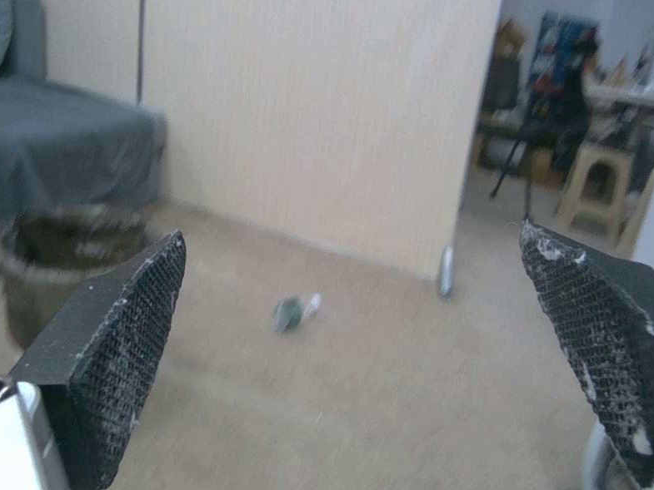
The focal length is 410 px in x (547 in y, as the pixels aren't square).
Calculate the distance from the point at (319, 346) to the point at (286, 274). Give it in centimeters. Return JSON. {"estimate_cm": 33.9}
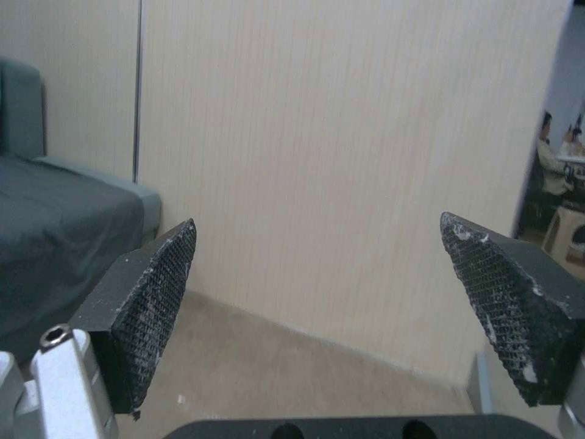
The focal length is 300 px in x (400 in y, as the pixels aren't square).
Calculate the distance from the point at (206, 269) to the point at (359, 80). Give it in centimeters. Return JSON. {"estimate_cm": 75.0}
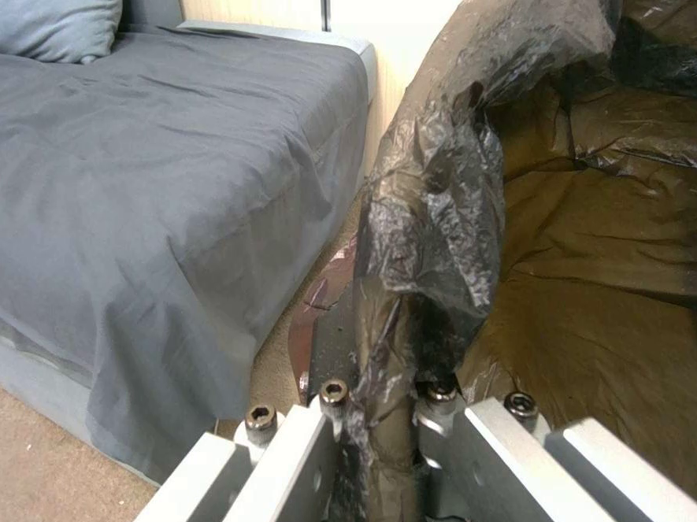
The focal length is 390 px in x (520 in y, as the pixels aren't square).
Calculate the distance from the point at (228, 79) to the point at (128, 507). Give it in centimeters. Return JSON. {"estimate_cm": 53.6}
